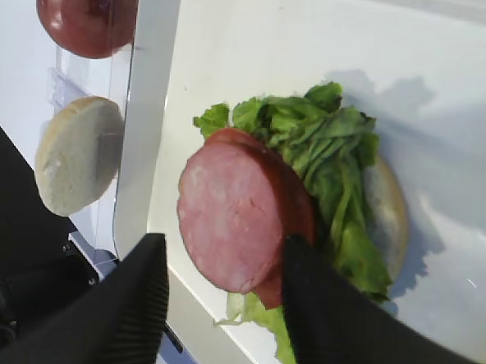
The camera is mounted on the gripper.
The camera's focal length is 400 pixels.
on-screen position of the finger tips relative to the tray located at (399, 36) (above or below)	Below
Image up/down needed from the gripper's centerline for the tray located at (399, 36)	Up
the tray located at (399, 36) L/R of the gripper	Right
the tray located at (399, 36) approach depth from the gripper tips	0.059 metres
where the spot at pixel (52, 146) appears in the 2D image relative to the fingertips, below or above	Above
